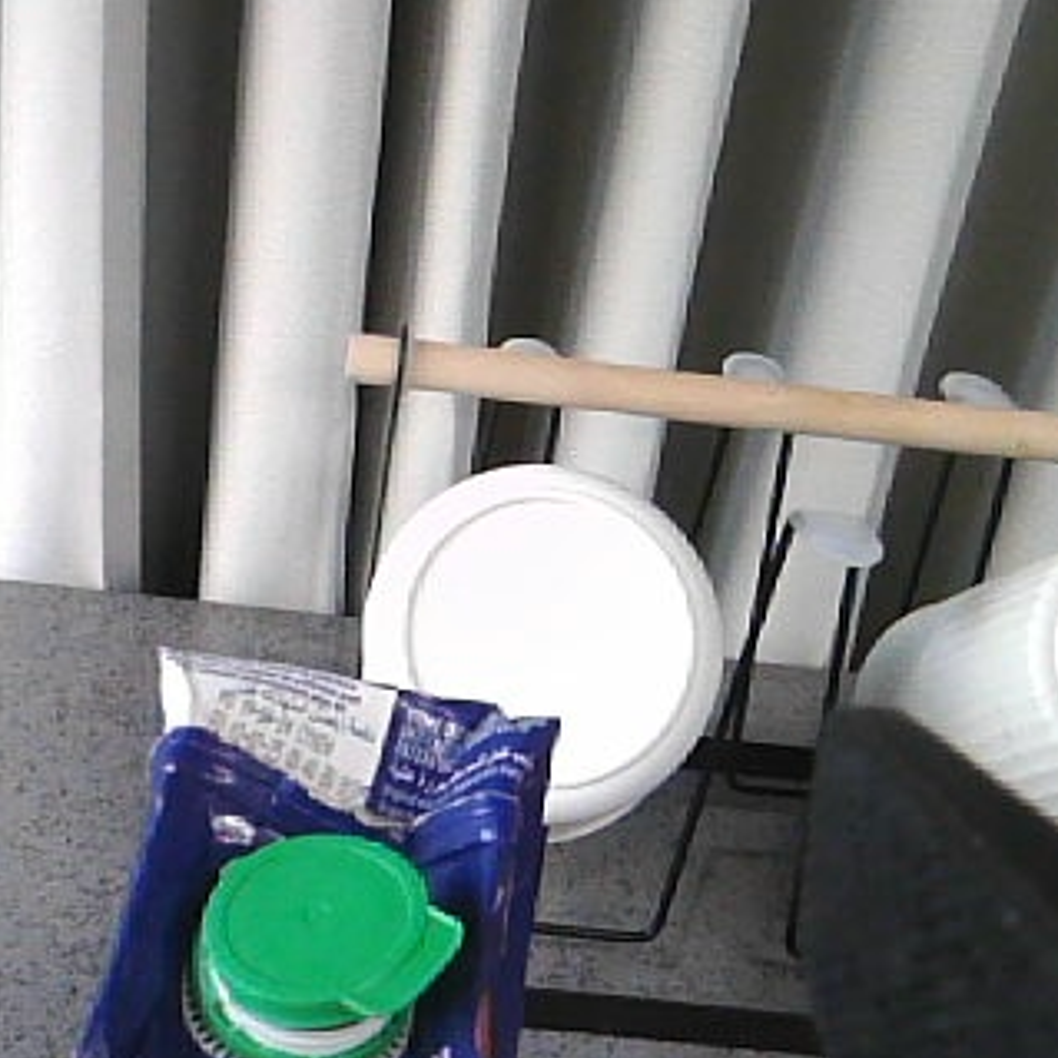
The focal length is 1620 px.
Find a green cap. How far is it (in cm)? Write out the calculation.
Location: (326, 936)
Opposite edges: (197, 953), (452, 953)
Apparent size = 452 - 197 = 255 px
Real size: about 3.4 cm
Distance = focal length * real size / apparent size = 1620 * 3.4 / 255 = 21.6 cm
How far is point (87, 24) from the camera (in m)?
0.541
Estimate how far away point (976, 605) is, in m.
0.425
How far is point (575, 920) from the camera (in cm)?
49.7
